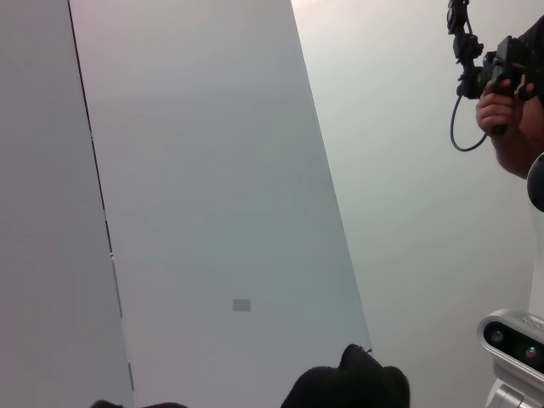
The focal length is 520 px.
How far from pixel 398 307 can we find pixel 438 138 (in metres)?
0.53

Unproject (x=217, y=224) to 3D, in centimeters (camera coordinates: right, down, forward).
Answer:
(-8.1, 3.1, 85.4)

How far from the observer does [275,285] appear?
85.3 centimetres

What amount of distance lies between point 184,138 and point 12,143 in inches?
11.02

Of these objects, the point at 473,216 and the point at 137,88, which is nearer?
the point at 137,88

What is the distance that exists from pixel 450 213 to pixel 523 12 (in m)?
0.61

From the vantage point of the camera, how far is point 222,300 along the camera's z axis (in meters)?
0.84

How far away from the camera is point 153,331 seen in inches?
32.00

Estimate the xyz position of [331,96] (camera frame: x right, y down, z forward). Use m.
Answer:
(0.219, -0.367, 1.732)

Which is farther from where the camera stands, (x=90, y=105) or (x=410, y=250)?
(x=410, y=250)

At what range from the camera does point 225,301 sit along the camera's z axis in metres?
0.84

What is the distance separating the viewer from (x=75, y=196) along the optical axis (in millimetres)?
763

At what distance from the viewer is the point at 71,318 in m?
0.70

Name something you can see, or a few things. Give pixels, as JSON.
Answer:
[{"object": "bag", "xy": [348, 388]}]

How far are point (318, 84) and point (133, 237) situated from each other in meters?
1.11

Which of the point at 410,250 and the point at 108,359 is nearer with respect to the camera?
the point at 108,359

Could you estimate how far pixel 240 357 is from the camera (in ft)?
2.71

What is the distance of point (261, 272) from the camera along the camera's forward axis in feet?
2.80
